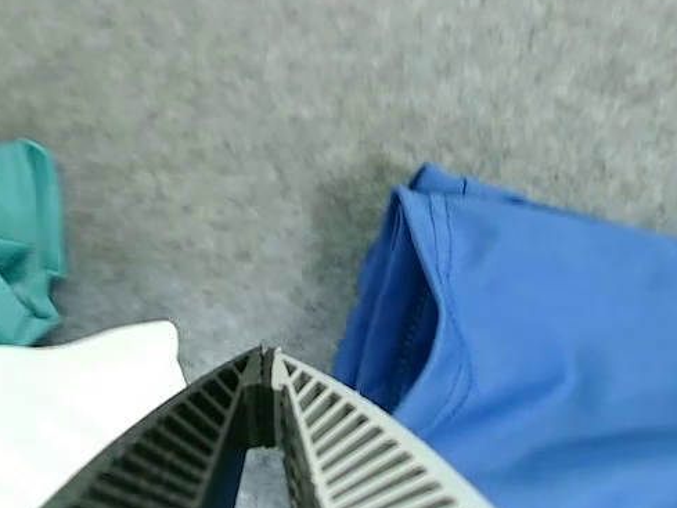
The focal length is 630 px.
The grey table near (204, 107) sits 250 millimetres from the camera.
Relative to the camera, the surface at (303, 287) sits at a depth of 234 millimetres.
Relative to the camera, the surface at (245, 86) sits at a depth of 252 millimetres.
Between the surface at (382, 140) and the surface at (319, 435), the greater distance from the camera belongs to the surface at (382, 140).
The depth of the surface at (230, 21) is 258 millimetres.
